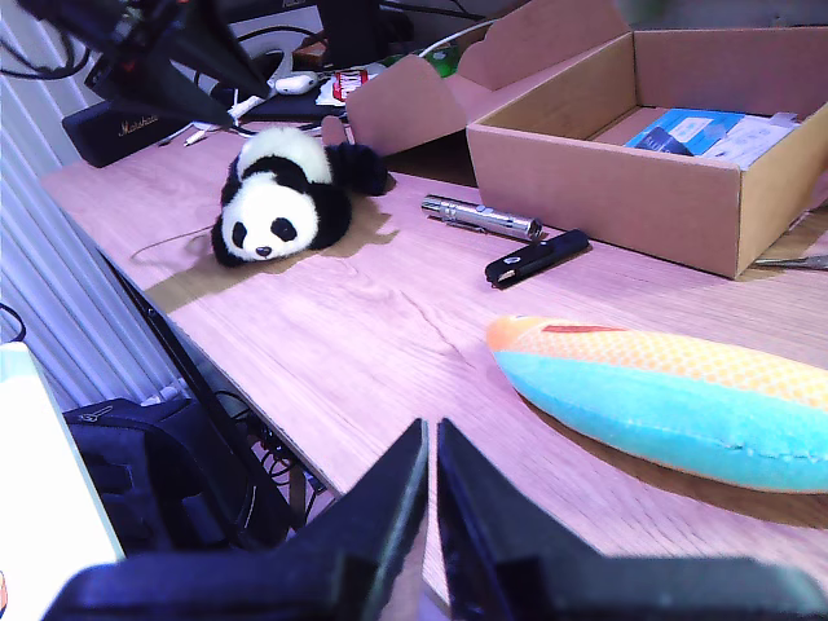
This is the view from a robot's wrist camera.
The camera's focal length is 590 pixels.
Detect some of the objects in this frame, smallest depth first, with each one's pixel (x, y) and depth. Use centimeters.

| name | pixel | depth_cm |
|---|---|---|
| blue orange plush fish | [736, 415] | 20.5 |
| silver flashlight | [480, 217] | 43.9 |
| panda plush toy | [285, 194] | 46.7 |
| open cardboard box | [547, 102] | 48.1 |
| white computer mouse | [298, 83] | 84.5 |
| black Marshall speaker | [102, 135] | 85.5 |

